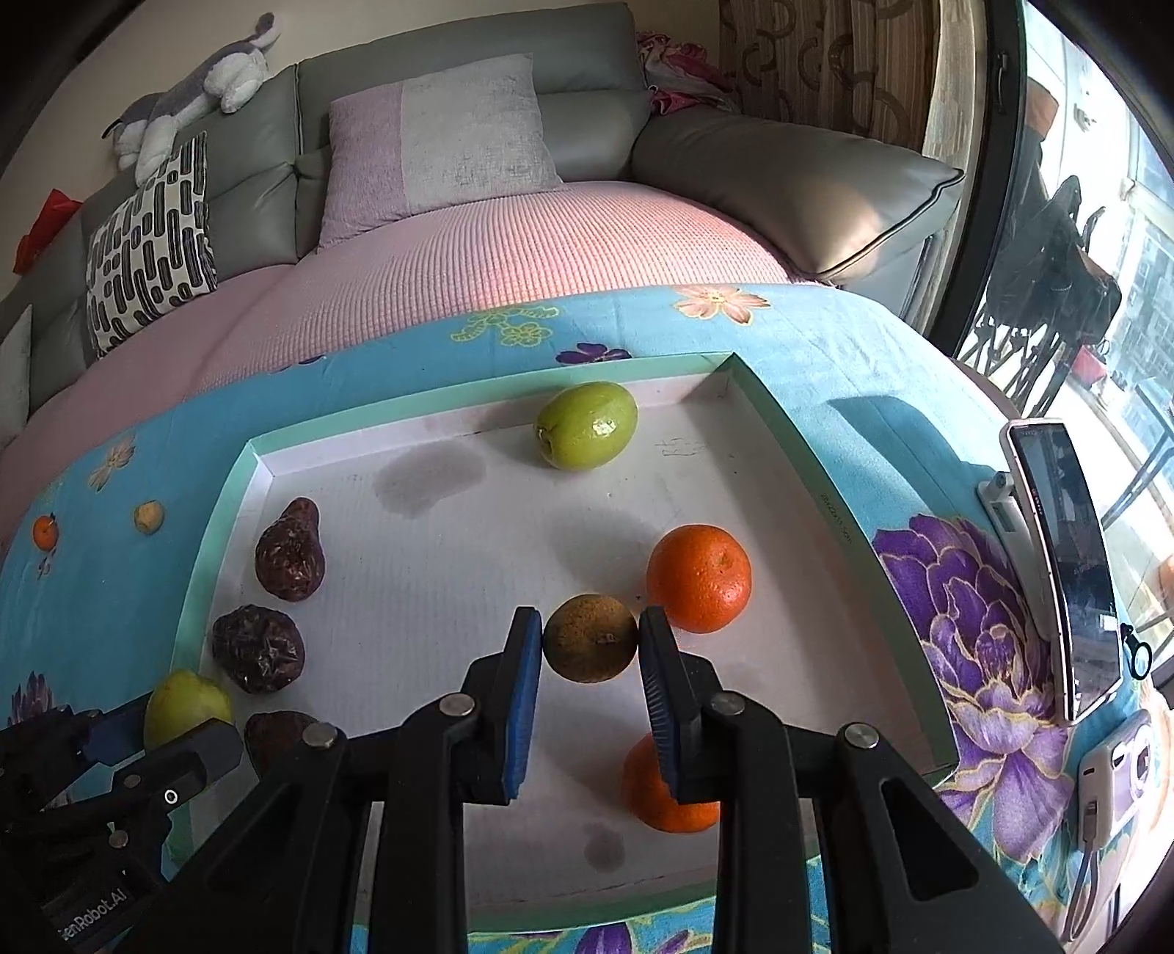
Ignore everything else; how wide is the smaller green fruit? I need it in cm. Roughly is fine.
5 centimeters
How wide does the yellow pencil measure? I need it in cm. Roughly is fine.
not visible
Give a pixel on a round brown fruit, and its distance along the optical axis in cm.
x=591, y=637, 12 centimeters
